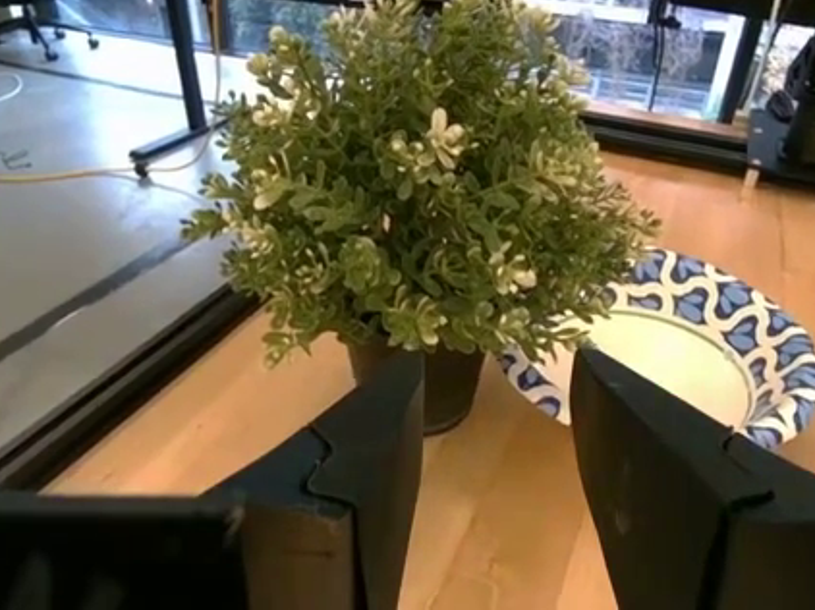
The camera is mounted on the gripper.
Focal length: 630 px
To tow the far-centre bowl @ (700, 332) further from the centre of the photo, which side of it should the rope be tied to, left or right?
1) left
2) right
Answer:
2
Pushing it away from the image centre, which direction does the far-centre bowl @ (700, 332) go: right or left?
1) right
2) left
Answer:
1
